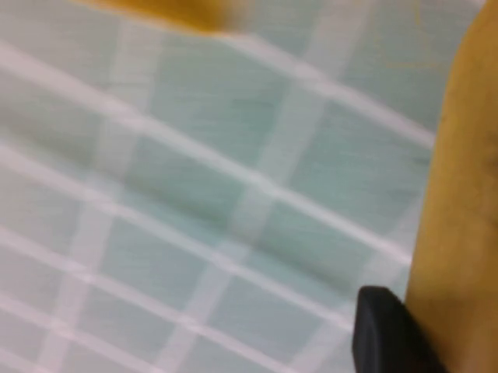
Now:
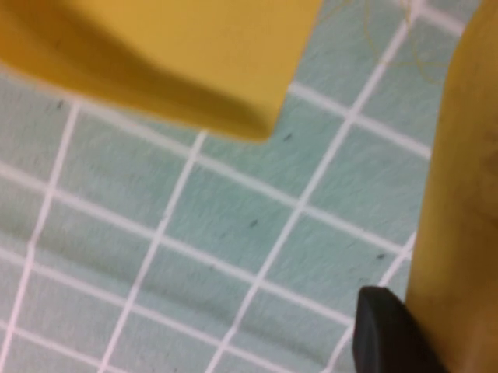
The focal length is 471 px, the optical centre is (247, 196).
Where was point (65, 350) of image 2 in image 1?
[38, 246]
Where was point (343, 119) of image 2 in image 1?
out of view
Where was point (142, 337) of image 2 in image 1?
[130, 239]
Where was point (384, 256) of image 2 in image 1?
hidden
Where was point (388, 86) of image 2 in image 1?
out of view
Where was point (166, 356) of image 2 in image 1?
[158, 264]
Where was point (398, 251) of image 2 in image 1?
hidden
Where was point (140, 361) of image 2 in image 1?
[126, 267]
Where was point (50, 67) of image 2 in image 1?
out of view
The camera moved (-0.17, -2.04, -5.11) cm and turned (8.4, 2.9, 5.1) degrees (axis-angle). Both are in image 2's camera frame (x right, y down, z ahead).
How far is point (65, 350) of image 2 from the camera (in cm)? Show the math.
Match in image 1: (38, 246)
Lens distortion: small
Corrected for the turn = (38, 246) rotated by (-8.4, -2.9, -5.1) degrees = (11, 340)
Shift in x = 11 - 65 = -54 px
Pixels from centre = 11 - 247 = -236 px
Depth = (focal length * move right - pixels from centre * move ahead) / shift = (471 * (-0.17) - (-236) * (-5.11)) / (-54) = (-80.07 - 1205.96) / (-54) = -1286.03 / (-54) = 23.8 cm
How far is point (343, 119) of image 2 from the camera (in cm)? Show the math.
Match in image 1: out of view, so can't triangulate
Estimated depth: about 17.7 cm
